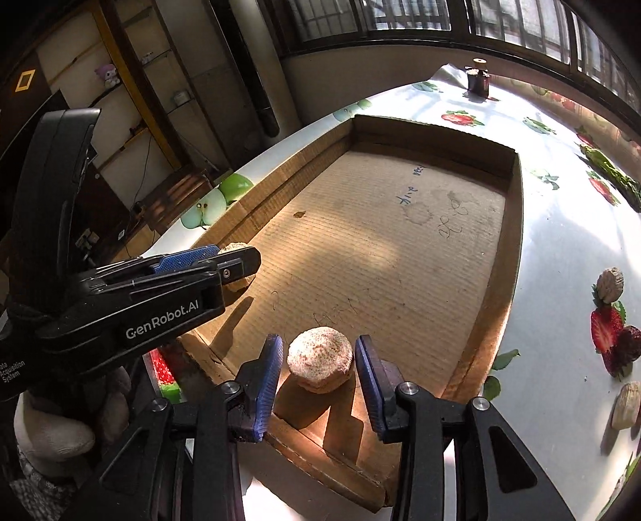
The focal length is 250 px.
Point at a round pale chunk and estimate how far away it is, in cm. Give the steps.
Location: (321, 355)
Edge pixels: (291, 374), (351, 345)
Size in pixels = sqrt((351 - 291)**2 + (374 - 345)**2) = 67 px
Actual size ~ 3.1 cm
Depth = focal length * actual size / size in pixels = 250 * 3.1 / 67 = 11.6 cm
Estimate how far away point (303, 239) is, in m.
0.197
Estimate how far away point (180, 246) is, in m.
0.231
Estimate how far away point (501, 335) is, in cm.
8.6
